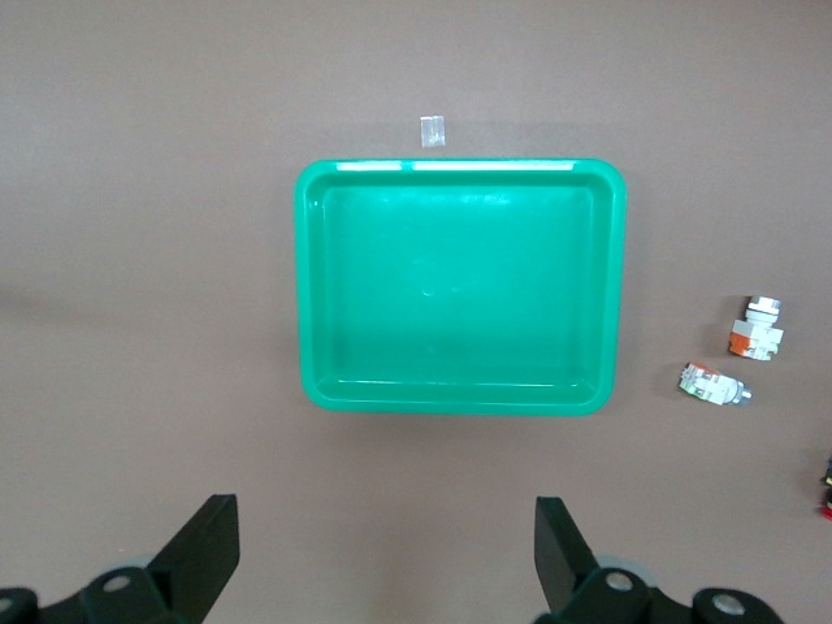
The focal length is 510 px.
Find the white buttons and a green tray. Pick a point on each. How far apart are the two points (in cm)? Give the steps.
White buttons: at (713, 386), depth ≈ 53.4 cm
Green tray: at (462, 286), depth ≈ 54.2 cm
Gap across the image ≈ 28.8 cm
Depth gap = 54.2 − 53.4 = 0.8 cm
Straight-line distance = √(gap across the image² + depth gap²) = √(28.8² + 0.8²) = 28.8 cm
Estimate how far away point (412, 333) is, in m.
0.557
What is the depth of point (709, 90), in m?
0.491
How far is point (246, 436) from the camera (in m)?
0.599
